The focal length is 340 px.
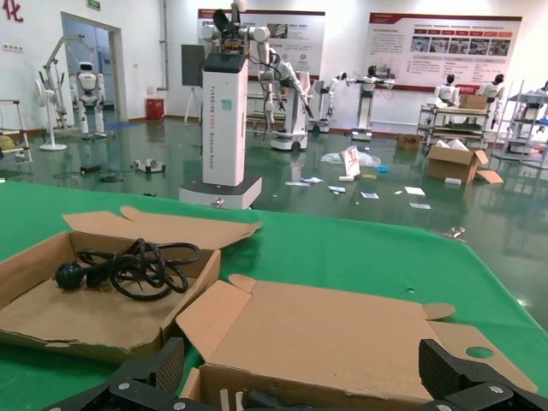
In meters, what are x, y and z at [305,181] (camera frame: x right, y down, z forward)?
(0.339, -0.305, 3.883)

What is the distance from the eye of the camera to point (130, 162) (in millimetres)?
4339

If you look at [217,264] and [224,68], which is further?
[224,68]

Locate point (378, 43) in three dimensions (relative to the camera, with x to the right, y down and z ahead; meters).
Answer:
(1.905, -3.040, 6.160)

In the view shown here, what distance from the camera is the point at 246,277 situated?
0.51 meters

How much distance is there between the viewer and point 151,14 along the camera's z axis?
656.4cm

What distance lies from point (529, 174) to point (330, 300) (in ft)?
19.61

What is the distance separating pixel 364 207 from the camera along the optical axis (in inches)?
126.52

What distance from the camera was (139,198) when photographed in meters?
0.83

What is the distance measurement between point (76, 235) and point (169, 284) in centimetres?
20.6

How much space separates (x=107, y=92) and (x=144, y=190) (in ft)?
12.82

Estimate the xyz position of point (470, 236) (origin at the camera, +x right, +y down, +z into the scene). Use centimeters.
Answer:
(161.0, 24.2, 275.4)

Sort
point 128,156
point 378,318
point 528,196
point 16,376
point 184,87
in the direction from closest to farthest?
point 16,376 → point 378,318 → point 528,196 → point 128,156 → point 184,87

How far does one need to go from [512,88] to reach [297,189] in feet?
16.91

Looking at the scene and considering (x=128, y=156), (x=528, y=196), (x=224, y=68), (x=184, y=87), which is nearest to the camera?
(x=224, y=68)

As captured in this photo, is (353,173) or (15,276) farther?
(353,173)

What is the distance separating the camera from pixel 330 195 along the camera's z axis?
3478 millimetres

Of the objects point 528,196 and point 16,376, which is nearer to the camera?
point 16,376

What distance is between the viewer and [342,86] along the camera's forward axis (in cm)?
639.9

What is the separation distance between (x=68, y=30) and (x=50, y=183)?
129.21 inches

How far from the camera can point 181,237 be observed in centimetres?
59.1

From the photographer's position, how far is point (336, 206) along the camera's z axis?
3.19 metres

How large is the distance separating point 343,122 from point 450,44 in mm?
2309
